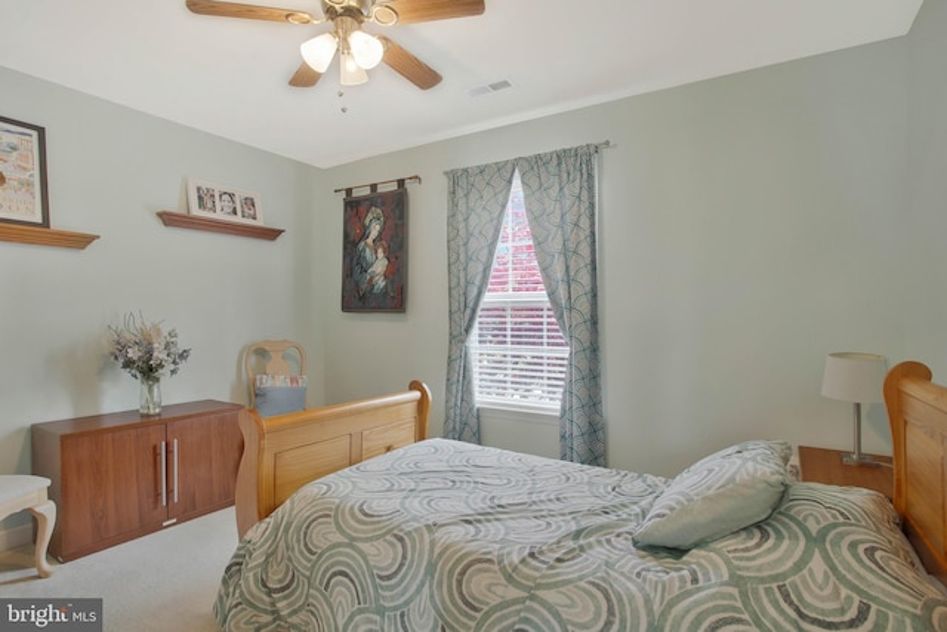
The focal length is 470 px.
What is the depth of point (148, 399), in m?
3.035
